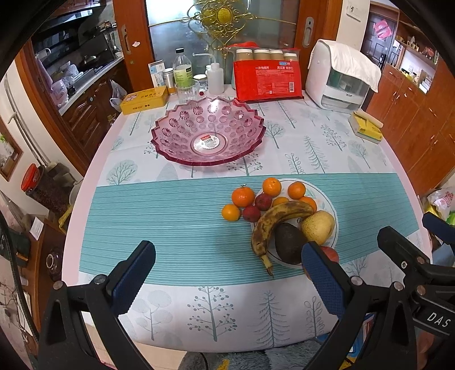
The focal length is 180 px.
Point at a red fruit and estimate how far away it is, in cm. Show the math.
Position in the image: (252, 213)
Edge pixels: (243, 209), (259, 217)
Apparent span = sqrt((259 - 243)^2 + (217 - 209)^2) = 18 px
Real span ≈ 3.4 cm
Depth = focal length * real span / apparent span = 180 * 3.4 / 18 = 34.0 cm
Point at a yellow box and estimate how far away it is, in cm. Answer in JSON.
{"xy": [150, 98], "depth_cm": 53.4}
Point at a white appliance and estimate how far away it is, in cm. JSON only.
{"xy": [337, 91], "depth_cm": 48.3}
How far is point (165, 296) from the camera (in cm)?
26.2
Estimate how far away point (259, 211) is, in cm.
32.7
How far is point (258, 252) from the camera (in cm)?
29.0
